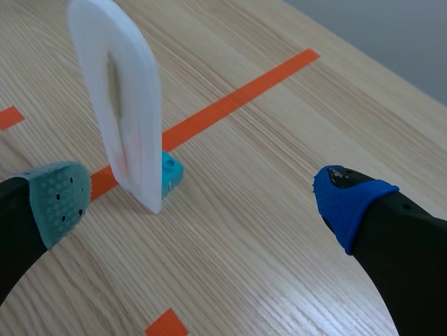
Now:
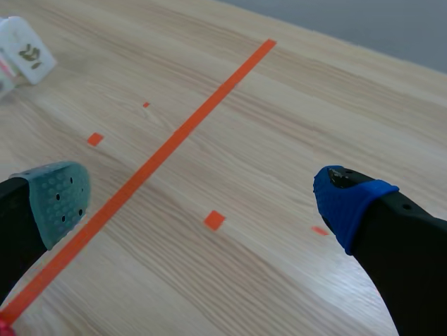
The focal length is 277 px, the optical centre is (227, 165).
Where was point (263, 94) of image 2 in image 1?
[291, 123]
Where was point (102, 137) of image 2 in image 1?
[22, 116]
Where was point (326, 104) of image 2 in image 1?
[377, 163]
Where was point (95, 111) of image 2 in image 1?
[29, 73]
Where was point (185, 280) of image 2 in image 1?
out of view
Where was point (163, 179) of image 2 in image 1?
[98, 222]
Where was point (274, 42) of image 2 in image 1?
[317, 55]
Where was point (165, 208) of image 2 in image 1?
[84, 281]
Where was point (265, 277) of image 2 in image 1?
out of view
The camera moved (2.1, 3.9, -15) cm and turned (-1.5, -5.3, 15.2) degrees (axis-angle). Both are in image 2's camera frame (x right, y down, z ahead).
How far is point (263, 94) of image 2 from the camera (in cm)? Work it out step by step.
Same point in image 1: (291, 123)
Lens distortion: small
Corrected for the turn = (291, 123) rotated by (1.5, 5.3, -15.2) degrees = (304, 95)
Parallax in x = 304 - 263 = 41 px
Pixels from centre = 304 - 227 = 77 px
Depth = (focal length · move right - pixels from centre · move ahead) / parallax = (277 · 2.1 - 77 · (-15)) / 41 = (581.7 - (-1155)) / 41 = 1736.7 / 41 = 42.4 cm
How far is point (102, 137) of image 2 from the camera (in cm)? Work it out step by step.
Same point in image 1: (22, 116)
Lens distortion: small
Corrected for the turn = (22, 116) rotated by (1.5, 5.3, -15.2) degrees = (52, 161)
Parallax in x = 52 - 102 = -50 px
Pixels from centre = 52 - 227 = -175 px
Depth = (focal length · move right - pixels from centre · move ahead) / parallax = (277 · 2.1 - (-175) · (-15)) / (-50) = (581.7 - 2625) / (-50) = -2043.3 / (-50) = 40.9 cm
